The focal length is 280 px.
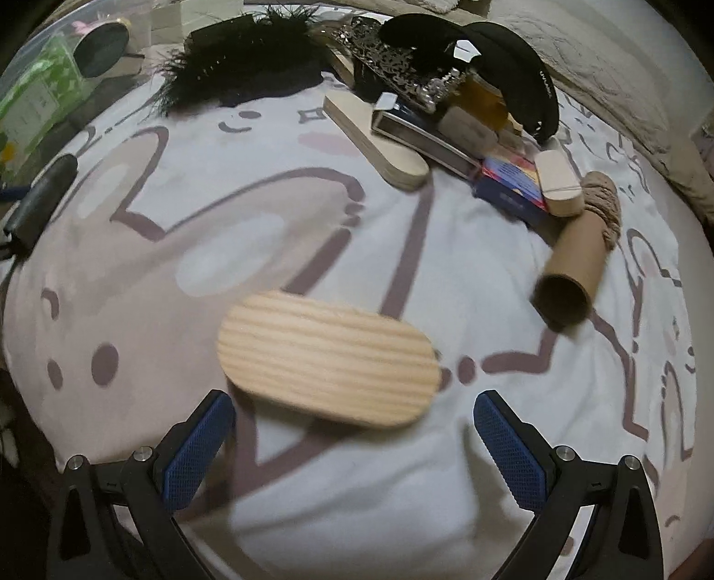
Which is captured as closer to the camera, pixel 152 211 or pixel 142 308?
pixel 142 308

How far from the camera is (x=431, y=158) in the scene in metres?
0.20

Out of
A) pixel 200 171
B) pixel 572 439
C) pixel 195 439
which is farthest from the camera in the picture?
pixel 200 171

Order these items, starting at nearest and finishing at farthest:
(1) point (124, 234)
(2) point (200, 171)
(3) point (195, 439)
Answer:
(3) point (195, 439), (1) point (124, 234), (2) point (200, 171)

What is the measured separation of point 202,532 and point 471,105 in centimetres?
34.4

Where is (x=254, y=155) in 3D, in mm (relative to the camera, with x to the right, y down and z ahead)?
(-75, -101, 185)

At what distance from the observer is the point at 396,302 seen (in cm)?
14.6

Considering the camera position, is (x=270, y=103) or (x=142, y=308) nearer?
(x=142, y=308)

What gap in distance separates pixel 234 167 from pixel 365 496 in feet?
0.70

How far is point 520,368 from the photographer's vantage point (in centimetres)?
13.7

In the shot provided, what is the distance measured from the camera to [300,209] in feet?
0.54

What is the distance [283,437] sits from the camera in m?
0.11

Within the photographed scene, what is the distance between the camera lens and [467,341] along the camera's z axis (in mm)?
141

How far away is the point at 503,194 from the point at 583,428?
173 millimetres

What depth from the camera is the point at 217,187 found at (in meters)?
0.17

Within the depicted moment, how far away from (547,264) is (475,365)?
0.09m

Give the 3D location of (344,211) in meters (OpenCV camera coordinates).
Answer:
(-0.007, -0.048, 0.169)

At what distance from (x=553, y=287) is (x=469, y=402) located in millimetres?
105

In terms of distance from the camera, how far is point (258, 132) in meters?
0.20

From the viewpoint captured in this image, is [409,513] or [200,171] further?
[200,171]

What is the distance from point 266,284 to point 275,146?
0.12m

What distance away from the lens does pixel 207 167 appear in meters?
0.18

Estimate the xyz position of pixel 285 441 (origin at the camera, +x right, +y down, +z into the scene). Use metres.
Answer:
(-0.031, 0.064, 0.106)
